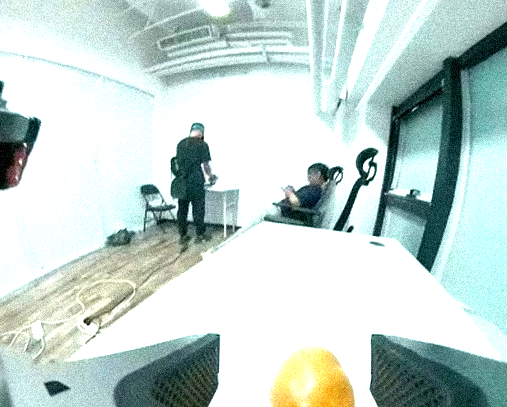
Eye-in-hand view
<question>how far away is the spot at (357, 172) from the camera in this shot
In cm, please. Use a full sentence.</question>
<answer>The camera is separated from the spot at (357, 172) by 173 centimetres.</answer>
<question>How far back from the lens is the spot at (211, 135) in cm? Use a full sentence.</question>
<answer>Relative to the camera, the spot at (211, 135) sits at a depth of 329 centimetres.</answer>
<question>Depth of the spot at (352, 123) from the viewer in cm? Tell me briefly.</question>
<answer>The spot at (352, 123) is at a depth of 224 centimetres.</answer>
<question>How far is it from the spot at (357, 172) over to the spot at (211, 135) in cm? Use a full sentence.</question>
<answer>The actual distance between the spot at (357, 172) and the spot at (211, 135) is close to 244 centimetres.</answer>
